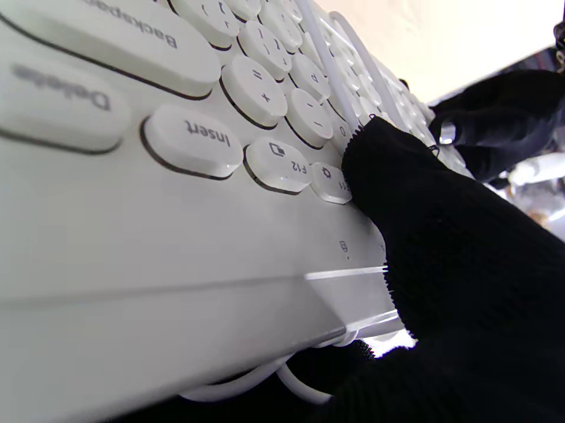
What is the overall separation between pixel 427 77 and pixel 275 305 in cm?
76.9

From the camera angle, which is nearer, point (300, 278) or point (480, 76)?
point (300, 278)

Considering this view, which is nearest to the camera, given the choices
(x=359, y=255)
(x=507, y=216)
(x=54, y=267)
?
(x=54, y=267)

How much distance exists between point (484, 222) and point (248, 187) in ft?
0.165

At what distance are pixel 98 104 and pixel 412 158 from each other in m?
0.072

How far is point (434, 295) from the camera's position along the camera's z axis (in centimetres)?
6.7

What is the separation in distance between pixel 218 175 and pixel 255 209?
11 mm

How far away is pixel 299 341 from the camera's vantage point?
6.6 cm

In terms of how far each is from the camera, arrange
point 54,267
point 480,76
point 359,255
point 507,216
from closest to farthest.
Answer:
point 54,267 → point 507,216 → point 359,255 → point 480,76

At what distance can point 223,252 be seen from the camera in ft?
0.205

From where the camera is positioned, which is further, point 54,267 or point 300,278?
point 300,278

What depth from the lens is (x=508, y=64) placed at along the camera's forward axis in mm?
727

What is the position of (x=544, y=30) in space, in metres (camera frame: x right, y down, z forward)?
(0.507, -0.350, 0.614)

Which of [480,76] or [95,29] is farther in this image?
[480,76]

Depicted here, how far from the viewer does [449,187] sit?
7.2 centimetres

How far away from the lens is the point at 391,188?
84mm

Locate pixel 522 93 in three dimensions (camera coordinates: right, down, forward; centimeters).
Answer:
(18.2, -9.0, 24.2)

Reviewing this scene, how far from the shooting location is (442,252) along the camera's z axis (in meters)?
0.067

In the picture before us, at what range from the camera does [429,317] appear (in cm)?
6.7

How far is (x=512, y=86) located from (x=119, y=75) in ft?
0.951

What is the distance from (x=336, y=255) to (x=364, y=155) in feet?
0.102

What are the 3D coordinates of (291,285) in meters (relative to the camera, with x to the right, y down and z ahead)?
(0.002, 0.016, 0.071)

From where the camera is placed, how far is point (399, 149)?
8.8 centimetres
